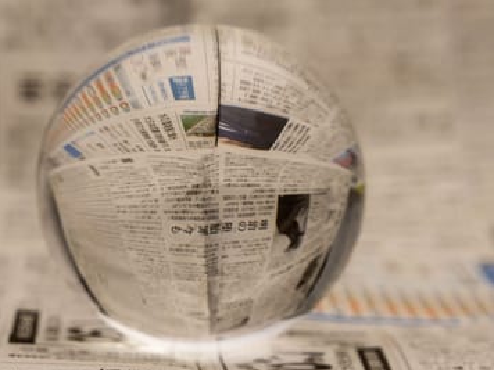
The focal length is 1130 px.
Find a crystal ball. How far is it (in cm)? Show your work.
Pixel: (200, 183)
Opposite edges: (42, 150), (358, 219)
Size in pixels = √((358 - 42)² + (219 - 150)²) = 323 px
True size ≈ 7.9 cm
Distance = focal length · true size / size in pixels = 1130 · 7.9 / 323 = 27.6 cm
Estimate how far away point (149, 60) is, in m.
0.28
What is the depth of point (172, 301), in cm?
27.6
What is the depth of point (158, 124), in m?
0.27
